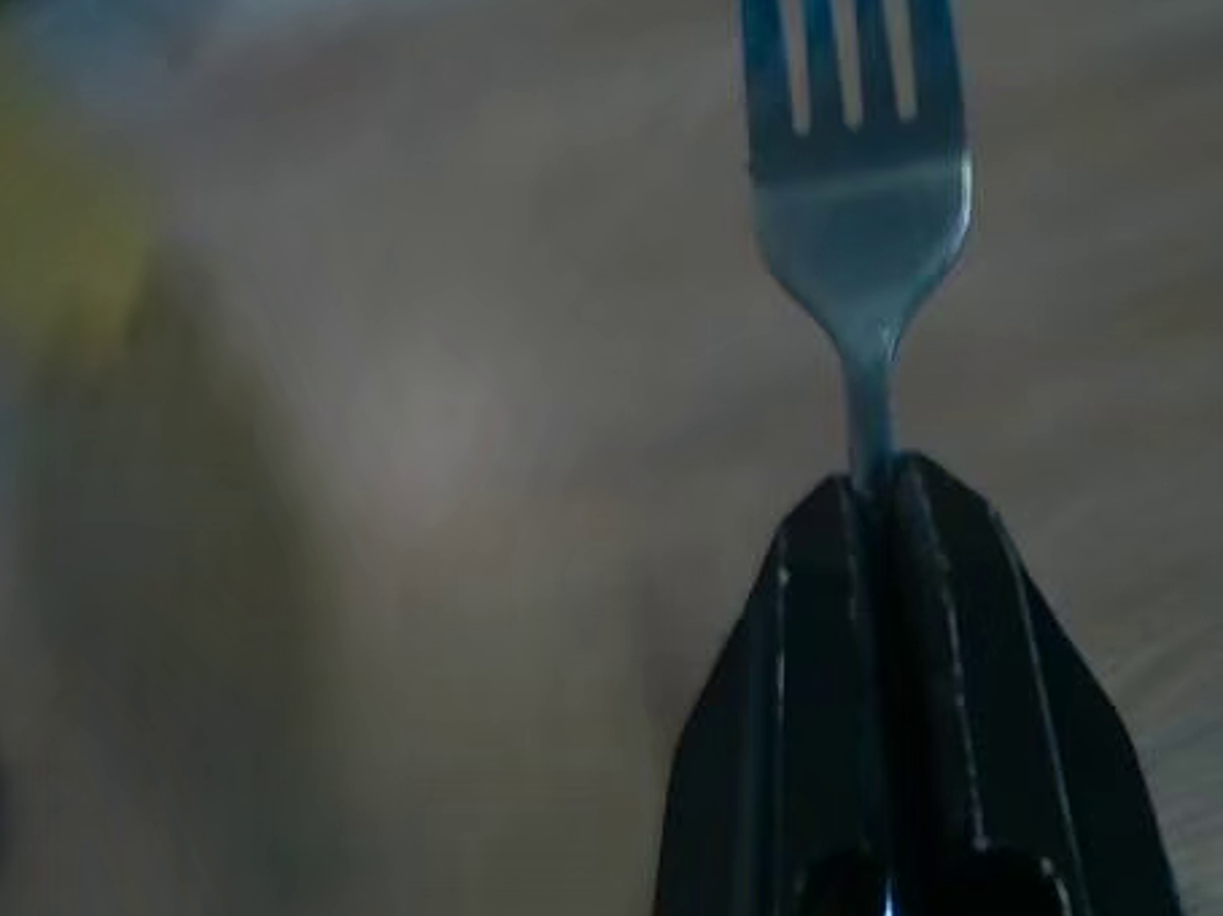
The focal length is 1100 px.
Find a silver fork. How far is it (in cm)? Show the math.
Location: (857, 200)
Edge pixels: (749, 136), (964, 116)
Apparent size = sqrt((964 - 749)^2 + (136 - 116)^2) = 216 px
True size: about 2.4 cm
Distance from the camera = focal length * true size / apparent size = 1100 * 2.4 / 216 = 12.2 cm
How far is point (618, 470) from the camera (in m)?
0.232
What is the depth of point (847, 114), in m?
0.121
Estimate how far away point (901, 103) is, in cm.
12.1
